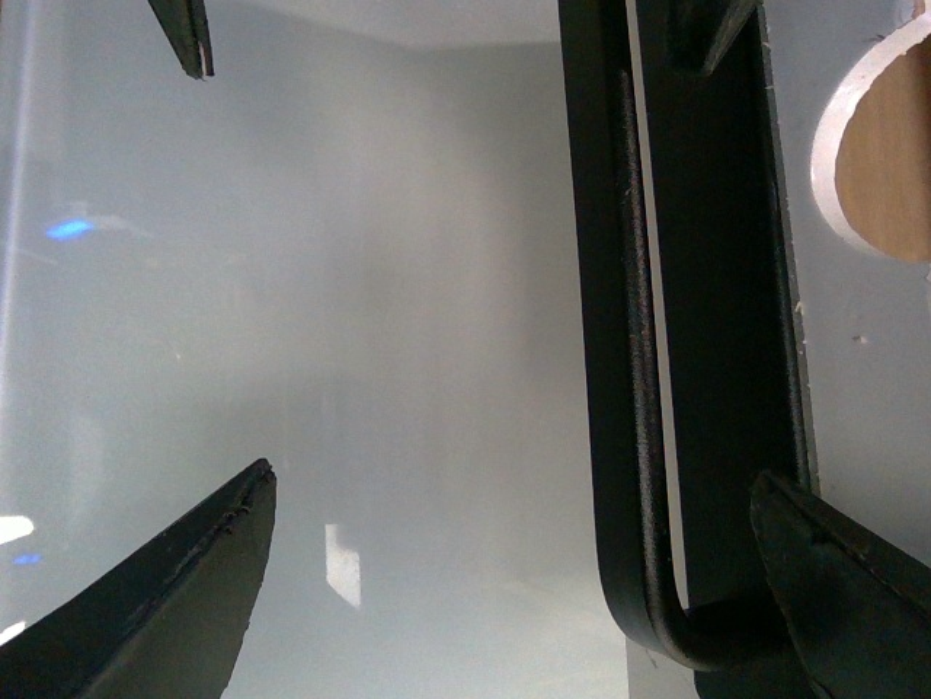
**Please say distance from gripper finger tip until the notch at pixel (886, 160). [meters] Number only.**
0.213

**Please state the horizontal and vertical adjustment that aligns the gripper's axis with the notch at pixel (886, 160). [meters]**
right: 0.150; up: 0.025

